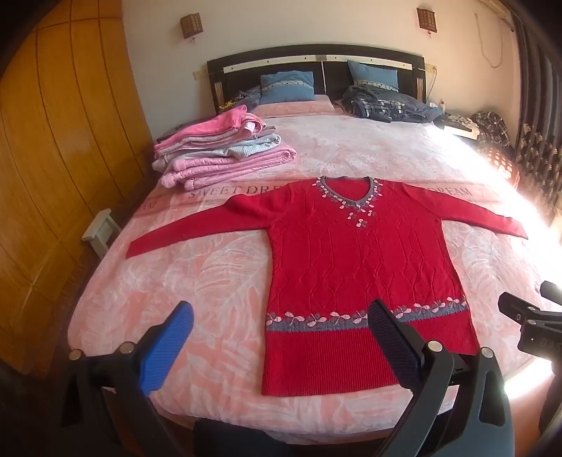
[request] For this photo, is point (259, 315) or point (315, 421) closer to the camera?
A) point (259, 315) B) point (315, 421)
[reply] B
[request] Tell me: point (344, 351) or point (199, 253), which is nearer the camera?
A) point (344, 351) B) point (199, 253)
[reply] A
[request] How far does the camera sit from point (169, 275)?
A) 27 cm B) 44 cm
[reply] B
